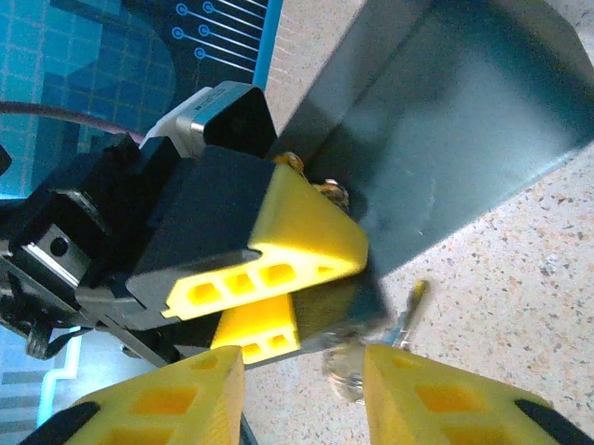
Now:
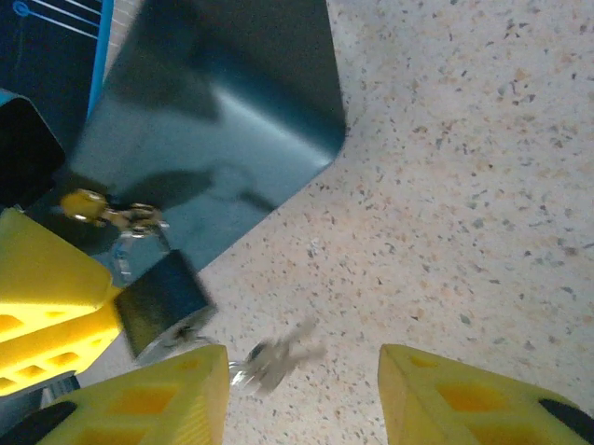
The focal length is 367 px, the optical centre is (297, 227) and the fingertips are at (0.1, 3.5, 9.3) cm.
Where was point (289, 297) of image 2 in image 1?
[512, 317]
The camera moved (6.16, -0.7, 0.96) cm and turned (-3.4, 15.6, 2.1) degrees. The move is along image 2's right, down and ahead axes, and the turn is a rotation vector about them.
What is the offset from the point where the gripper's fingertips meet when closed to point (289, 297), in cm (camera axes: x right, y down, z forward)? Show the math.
Match in image 1: (512, 317)
Lens distortion: small
With the camera's turn undone = (512, 317) rotated by (3.4, -15.6, -2.1) degrees = (394, 280)
Disparity in x = 394 − 289 = 105 px
Pixels from centre = 394 − 297 = 97 px
Depth = (focal length × move right − pixels from centre × move ahead) / disparity = (367 × 6.16 − 97 × 0.96) / 105 = (2260.72 − 93.12) / 105 = 2167.6 / 105 = 20.6 cm
Right of the camera = (x − centre x) × depth / focal length = (289 − 297) × 20.6 / 367 = -0.4 cm
Down from the camera = (y − centre y) × depth / focal length = (297 − 227) × 20.6 / 367 = 3.9 cm
Offset = (right, down, depth) − fingertips = (-0.4, 3.9, 20.6) − (0.1, 3.5, 9.3) = (-0.5, 0.4, 11.3) cm
Would closing now pinch that exact spot? no
